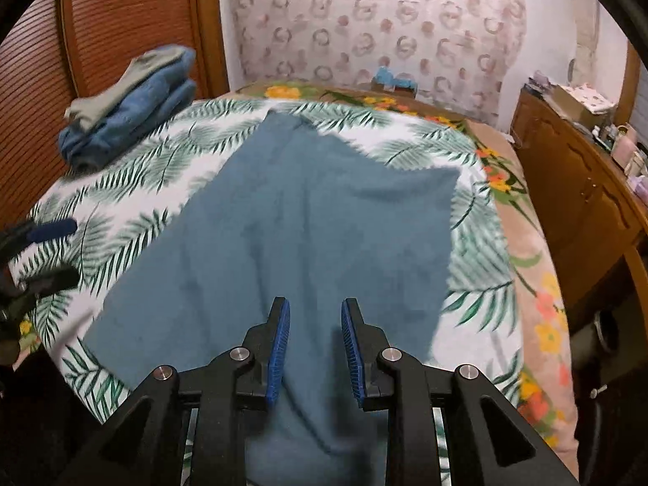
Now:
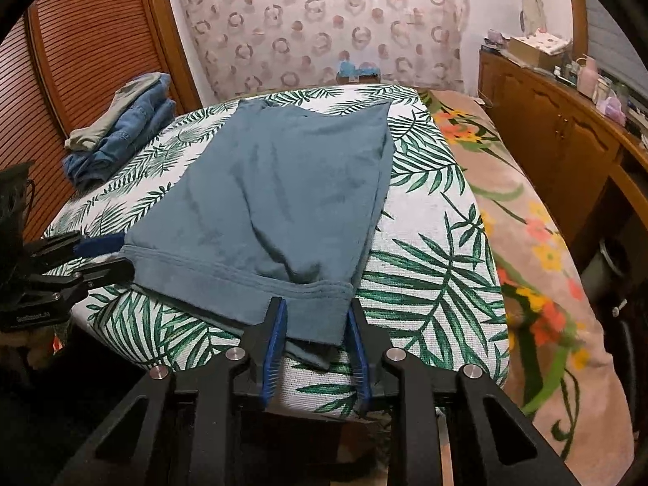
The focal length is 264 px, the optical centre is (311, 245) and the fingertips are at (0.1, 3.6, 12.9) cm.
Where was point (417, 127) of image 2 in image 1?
[476, 209]
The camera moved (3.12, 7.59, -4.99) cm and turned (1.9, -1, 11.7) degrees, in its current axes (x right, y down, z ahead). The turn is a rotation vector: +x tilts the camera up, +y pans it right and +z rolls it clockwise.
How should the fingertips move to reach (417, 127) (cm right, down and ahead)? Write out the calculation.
In image 1: (476, 209)
Lens distortion: too large to triangulate
Depth by eye: about 26.5 cm
Right of the camera: about 12.2 cm
Down from the camera: about -13.6 cm
Offset = (right, down, depth) - fingertips = (12.2, -13.6, 26.5) - (0.1, 3.6, 12.9) = (12.1, -17.2, 13.6) cm
If I closed now, would that point be between the fingertips? no
